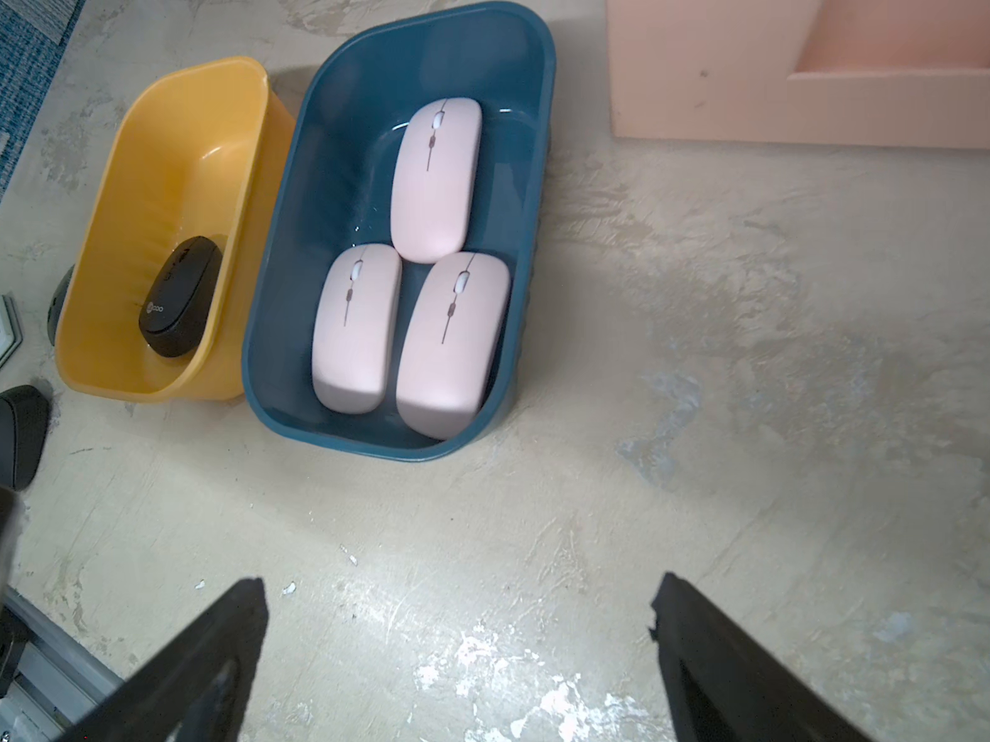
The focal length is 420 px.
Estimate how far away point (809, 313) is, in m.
0.216
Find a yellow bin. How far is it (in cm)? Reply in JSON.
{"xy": [195, 168], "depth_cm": 39.9}
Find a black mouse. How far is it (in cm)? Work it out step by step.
Pixel: (174, 312)
Edges: (162, 355), (196, 236)
Size in pixels = sqrt((196 - 162)^2 + (355 - 236)^2) = 124 px
True size ≈ 9.8 cm
Distance = focal length * true size / size in pixels = 420 * 9.8 / 124 = 33.2 cm
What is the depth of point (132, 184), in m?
0.359
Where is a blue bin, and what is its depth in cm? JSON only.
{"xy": [475, 51], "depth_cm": 26.6}
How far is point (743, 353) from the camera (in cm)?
22.2
